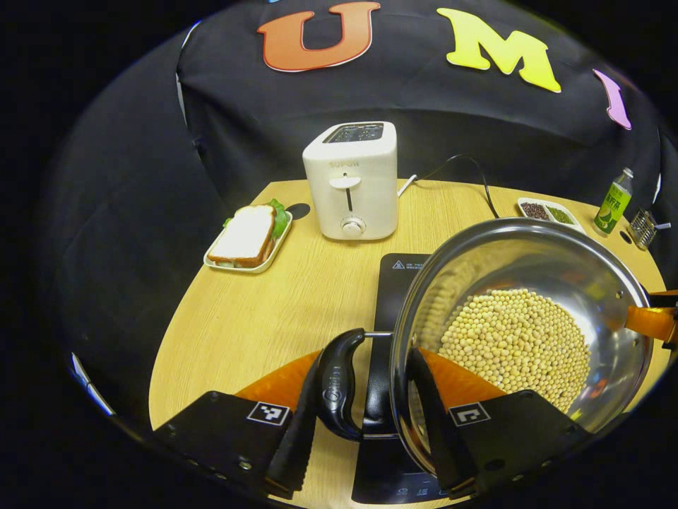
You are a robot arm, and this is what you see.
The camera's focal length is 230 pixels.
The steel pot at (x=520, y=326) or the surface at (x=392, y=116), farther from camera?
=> Looks like the surface at (x=392, y=116).
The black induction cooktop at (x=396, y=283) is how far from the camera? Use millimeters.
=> Somewhere near 227 mm.
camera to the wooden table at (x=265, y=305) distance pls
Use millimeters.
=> Roughly 275 mm.
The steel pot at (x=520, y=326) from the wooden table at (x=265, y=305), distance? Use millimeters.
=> Close to 292 mm.
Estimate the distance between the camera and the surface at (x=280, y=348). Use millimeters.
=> 228 mm or so.
